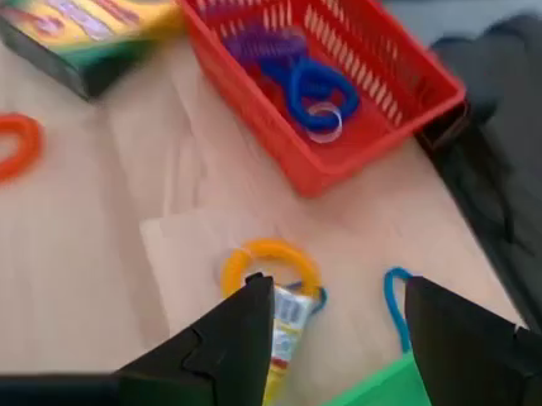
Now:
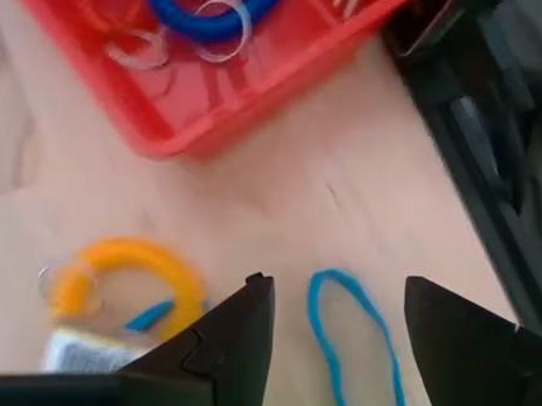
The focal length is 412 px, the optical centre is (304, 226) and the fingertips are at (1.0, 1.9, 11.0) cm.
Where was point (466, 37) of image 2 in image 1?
[472, 136]
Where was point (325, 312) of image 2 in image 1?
[394, 297]
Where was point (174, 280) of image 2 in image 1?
[301, 268]
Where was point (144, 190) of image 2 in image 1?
[275, 214]
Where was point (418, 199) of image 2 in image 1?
[444, 231]
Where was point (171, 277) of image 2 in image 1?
[300, 266]
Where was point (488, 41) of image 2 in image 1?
[485, 138]
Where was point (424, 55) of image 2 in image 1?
[445, 146]
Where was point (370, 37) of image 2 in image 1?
[410, 137]
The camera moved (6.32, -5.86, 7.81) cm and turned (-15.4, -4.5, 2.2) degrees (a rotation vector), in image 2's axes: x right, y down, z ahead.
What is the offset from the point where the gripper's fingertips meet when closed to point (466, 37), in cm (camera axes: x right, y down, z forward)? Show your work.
Match in image 1: (472, 136)
Lens distortion: small
With the camera's turn undone = (472, 136) rotated by (15.4, 4.5, -2.2) degrees = (526, -5)
Disparity in x = 526 − 466 = 60 px
Pixels from centre = 526 − 304 = 222 px
Depth = (focal length × move right − pixels from centre × move ahead) ÷ disparity = (412 × 6.32 − 222 × 7.81) ÷ 60 = (2603.84 − 1733.82) ÷ 60 = 870.02 ÷ 60 = 14.5 cm
Right of the camera = (x − centre x) × depth ÷ focal length = (466 − 304) × 14.5 ÷ 412 = 5.7 cm
Down from the camera = (y − centre y) × depth ÷ focal length = (37 − 226) × 14.5 ÷ 412 = -6.7 cm
Offset = (right, down, depth) − fingertips = (5.7, -6.7, 14.5) − (1.0, 1.9, 11.0) = (4.7, -8.6, 3.5) cm
Between the fingers? no
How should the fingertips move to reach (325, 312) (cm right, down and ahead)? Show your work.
Match in image 1: (394, 297)
Lens distortion: small
With the camera's turn undone = (394, 297) rotated by (15.4, 4.5, -2.2) degrees = (428, 182)
Disparity in y = 182 − 312 = -130 px
Pixels from centre = 182 − 226 = -44 px
Depth = (focal length × move down − pixels from centre × move ahead) ÷ disparity = (412 × (-5.86) − (-44) × 7.81) ÷ (-130) = (-2414.32 − (-343.64)) ÷ (-130) = -2070.68 ÷ (-130) = 15.9 cm
Right of the camera = (x − centre x) × depth ÷ focal length = (325 − 304) × 15.9 ÷ 412 = 0.8 cm
Down from the camera = (y − centre y) × depth ÷ focal length = (312 − 226) × 15.9 ÷ 412 = 3.3 cm
Offset = (right, down, depth) − fingertips = (0.8, 3.3, 15.9) − (1.0, 1.9, 11.0) = (-0.2, 1.4, 4.9) cm
Between the fingers? no
